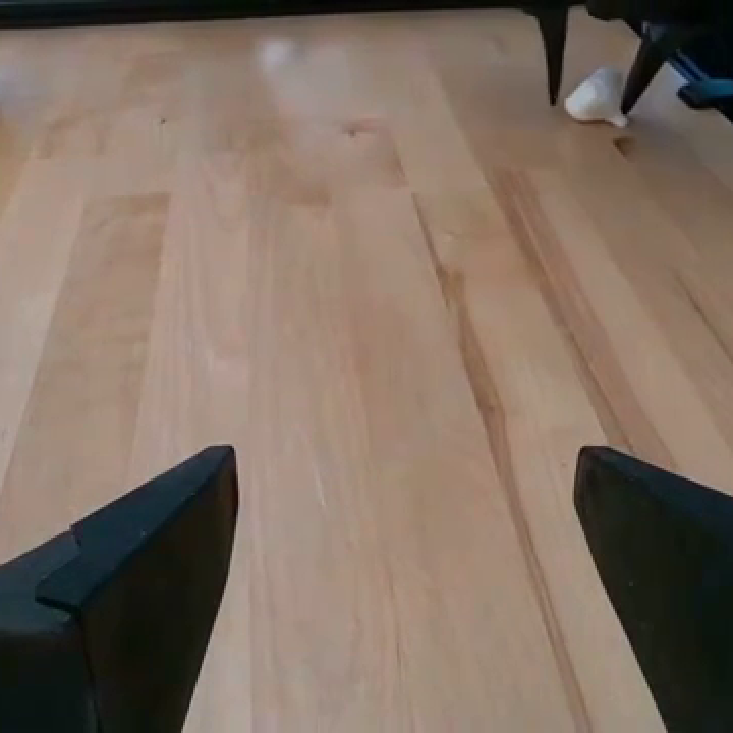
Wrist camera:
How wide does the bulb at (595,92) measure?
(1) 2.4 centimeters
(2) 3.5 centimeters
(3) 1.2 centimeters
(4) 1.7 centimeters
2
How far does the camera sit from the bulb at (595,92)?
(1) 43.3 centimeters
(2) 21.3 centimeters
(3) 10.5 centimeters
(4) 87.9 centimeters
1
